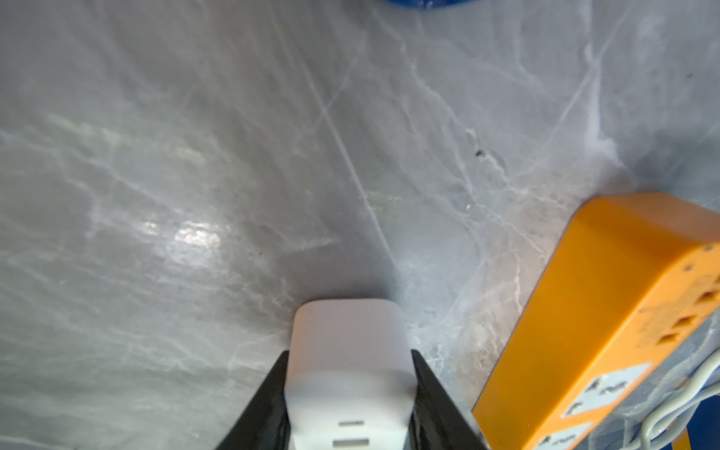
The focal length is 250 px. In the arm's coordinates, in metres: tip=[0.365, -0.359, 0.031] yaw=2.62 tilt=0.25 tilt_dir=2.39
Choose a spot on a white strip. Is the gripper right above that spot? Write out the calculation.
White strip: at (347, 338)
Where the gripper would land: (352, 363)
Offset right in the image ≈ -0.003 m
Offset up in the image ≈ 0.023 m
Image right, in the arm's axes = (cos(yaw), sin(yaw)) = (cos(2.62), sin(2.62)) = (-0.867, 0.498)
Image up, in the arm's axes = (-sin(yaw), cos(yaw)) = (-0.498, -0.867)
Move = offset right × image right + offset up × image up = -0.003 × (-0.867, 0.498) + 0.023 × (-0.498, -0.867) = (-0.009, -0.021) m
Goal = tip + move = (0.365, -0.359) + (-0.009, -0.021) = (0.356, -0.380) m
Distance to move = √((-0.009)² + (-0.021)²) = 0.023 m
Lined up (within 0.02 m)? 0.023 ≥ 0.02, so no
